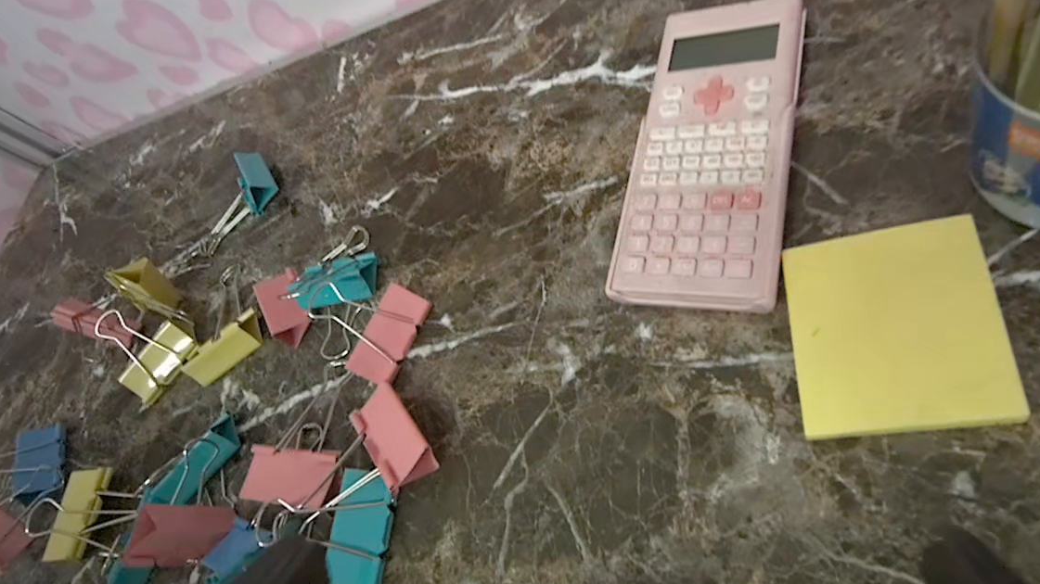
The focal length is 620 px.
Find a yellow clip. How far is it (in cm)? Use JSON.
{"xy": [222, 354], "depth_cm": 41.6}
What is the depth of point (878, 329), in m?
0.248
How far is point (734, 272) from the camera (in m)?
0.275
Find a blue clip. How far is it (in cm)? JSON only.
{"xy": [36, 470], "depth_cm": 44.3}
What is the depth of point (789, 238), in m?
0.288
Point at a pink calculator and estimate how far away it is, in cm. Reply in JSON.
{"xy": [698, 246], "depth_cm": 28.9}
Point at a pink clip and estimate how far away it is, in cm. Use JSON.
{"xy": [394, 442], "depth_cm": 31.4}
